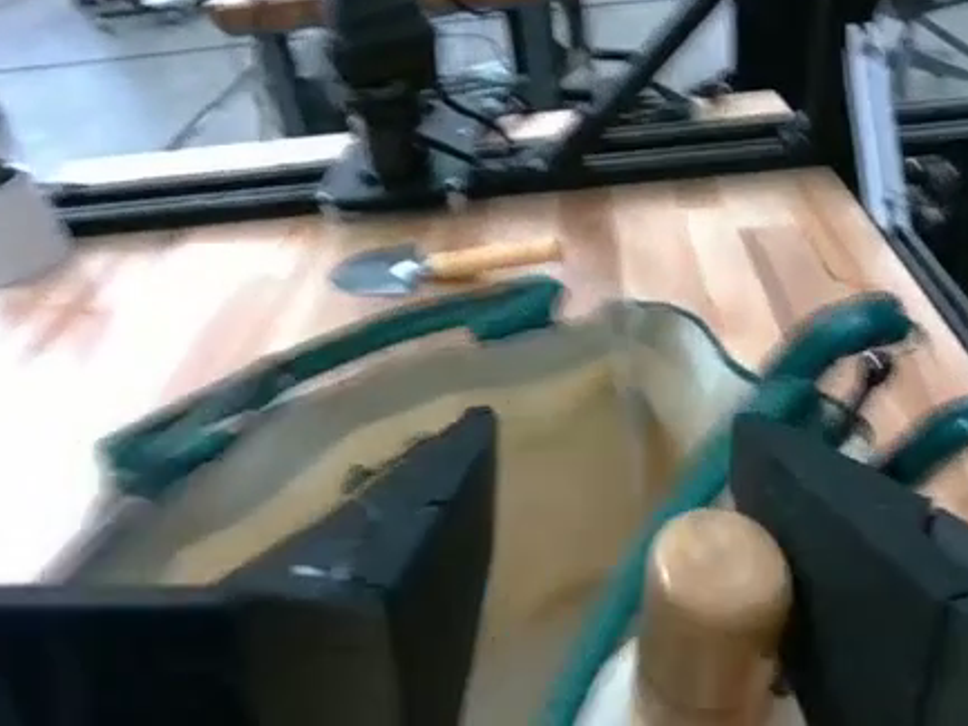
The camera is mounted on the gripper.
Query: After the wrist spins the camera half a turn around its viewing axis, where would the wooden-handled trowel be relative to the round-ended wooden handle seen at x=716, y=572: left or right?
[A] left [B] right
Result: [B] right
Query: If the image were wrongly displayed as its mirror image, which way would one look from the wooden-handled trowel to find the round-ended wooden handle, right or left?
[A] right [B] left
Result: [B] left
